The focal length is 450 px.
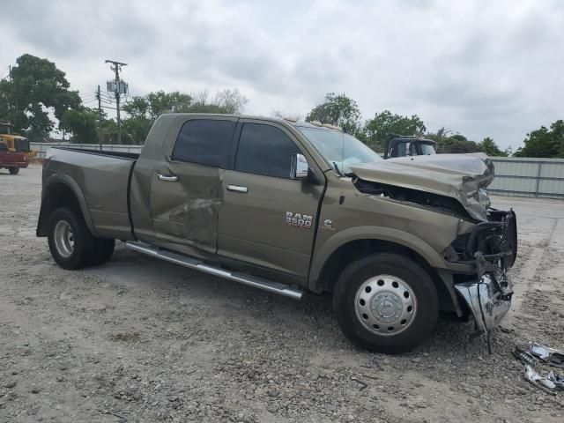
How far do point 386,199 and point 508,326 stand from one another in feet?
6.54

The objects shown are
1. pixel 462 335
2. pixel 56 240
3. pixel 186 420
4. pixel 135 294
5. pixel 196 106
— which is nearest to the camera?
pixel 186 420

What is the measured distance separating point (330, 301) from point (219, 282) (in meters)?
1.35

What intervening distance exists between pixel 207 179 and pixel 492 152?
121 feet

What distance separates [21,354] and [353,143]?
144 inches

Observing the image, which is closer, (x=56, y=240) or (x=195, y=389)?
(x=195, y=389)

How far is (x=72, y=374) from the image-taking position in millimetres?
3143

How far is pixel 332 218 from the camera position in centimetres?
368

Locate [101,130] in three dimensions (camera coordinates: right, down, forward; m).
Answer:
(-20.03, -8.96, 50.16)

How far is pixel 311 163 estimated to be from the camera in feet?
12.7

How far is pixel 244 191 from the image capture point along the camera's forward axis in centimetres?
412

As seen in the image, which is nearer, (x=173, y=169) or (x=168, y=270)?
(x=173, y=169)

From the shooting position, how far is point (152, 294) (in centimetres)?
486

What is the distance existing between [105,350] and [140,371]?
1.58 ft

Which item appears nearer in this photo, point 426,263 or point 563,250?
point 426,263

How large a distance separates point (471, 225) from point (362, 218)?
0.79 m

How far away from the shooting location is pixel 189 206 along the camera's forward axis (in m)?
4.48

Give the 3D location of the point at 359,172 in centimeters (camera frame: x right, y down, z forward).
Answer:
(63, -32, 366)

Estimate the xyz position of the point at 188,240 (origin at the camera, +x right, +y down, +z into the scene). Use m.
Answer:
(-0.95, 0.29, 4.55)

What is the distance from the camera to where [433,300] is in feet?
11.1

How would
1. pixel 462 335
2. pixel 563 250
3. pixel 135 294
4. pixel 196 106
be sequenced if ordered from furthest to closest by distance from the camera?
pixel 196 106, pixel 563 250, pixel 135 294, pixel 462 335

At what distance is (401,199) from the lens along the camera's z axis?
3574 mm

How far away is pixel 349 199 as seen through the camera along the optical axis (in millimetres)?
3621
